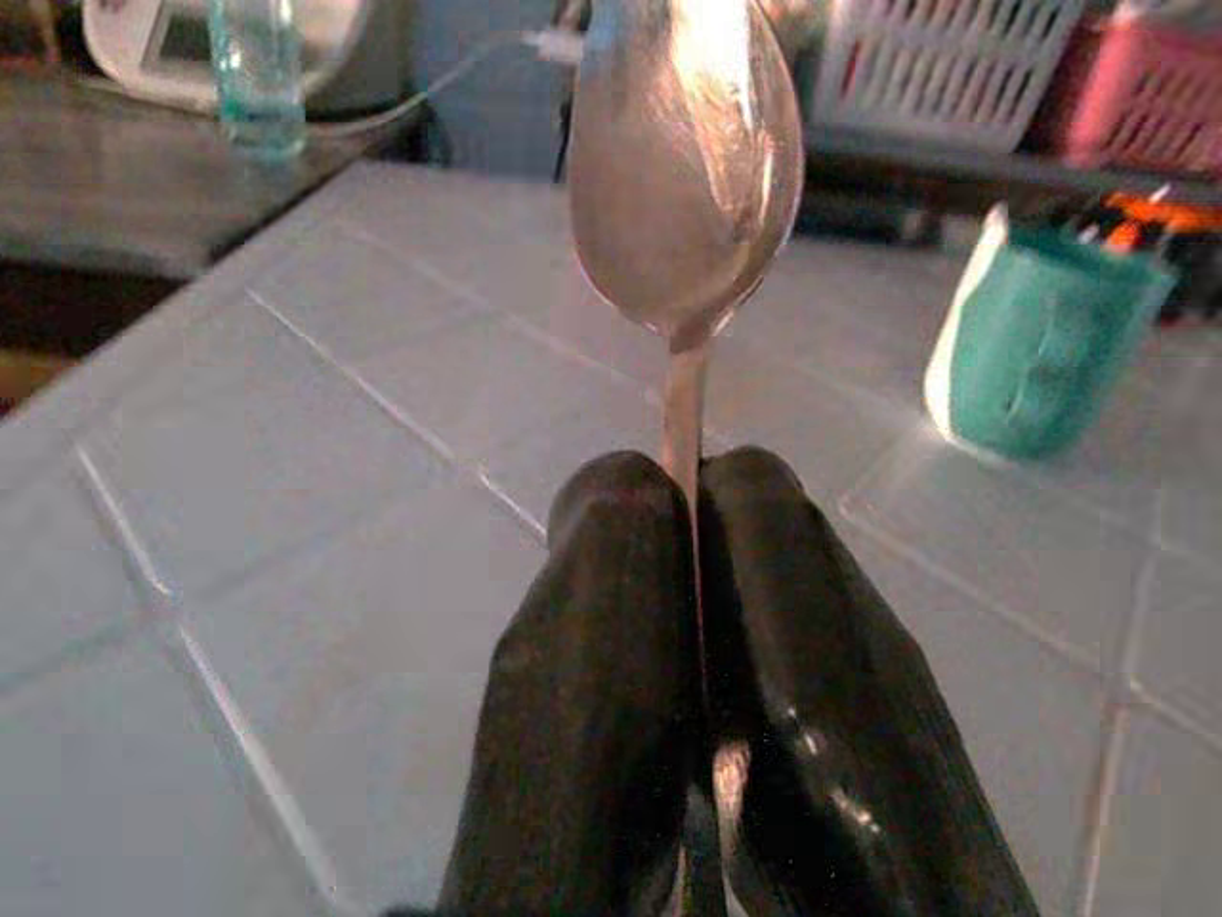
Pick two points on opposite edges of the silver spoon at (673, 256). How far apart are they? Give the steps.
Real size ≈ 3.1 cm
Opposite edges: (579, 256), (772, 256)
Size in the image = 772 - 579 = 193 px
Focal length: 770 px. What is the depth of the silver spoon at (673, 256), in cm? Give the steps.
Depth = focal length · real size / size in the image = 770 · 3.1 / 193 = 12.4 cm
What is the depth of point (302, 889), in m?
0.139
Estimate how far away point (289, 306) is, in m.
0.388
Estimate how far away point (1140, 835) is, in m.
0.180
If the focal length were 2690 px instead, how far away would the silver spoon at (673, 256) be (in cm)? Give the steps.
Depth = focal length · real size / size in the image = 2690 · 3.1 / 193 = 43.2 cm
